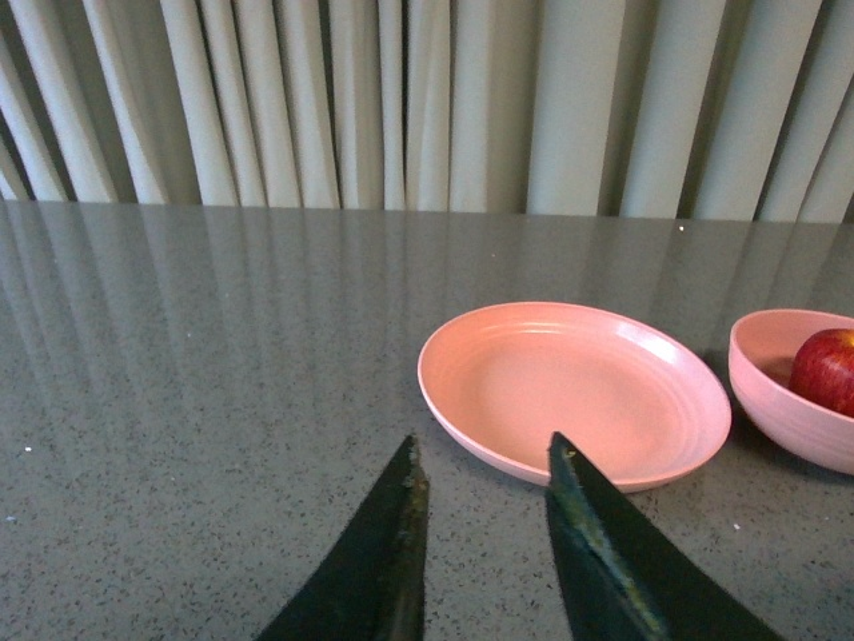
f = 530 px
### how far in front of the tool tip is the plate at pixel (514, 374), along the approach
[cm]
About 23.8 centimeters

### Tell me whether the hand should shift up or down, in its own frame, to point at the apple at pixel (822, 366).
Down

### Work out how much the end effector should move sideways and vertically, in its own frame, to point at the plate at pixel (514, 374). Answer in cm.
Right by 5.5 centimeters / down by 15.1 centimeters

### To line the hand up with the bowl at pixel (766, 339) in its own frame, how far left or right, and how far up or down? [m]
Right by 0.228 meters / down by 0.121 meters

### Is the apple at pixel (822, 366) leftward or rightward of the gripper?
Right

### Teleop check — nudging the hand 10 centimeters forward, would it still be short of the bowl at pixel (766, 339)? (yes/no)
Yes

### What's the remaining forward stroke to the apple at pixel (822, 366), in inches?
About 7.4 inches

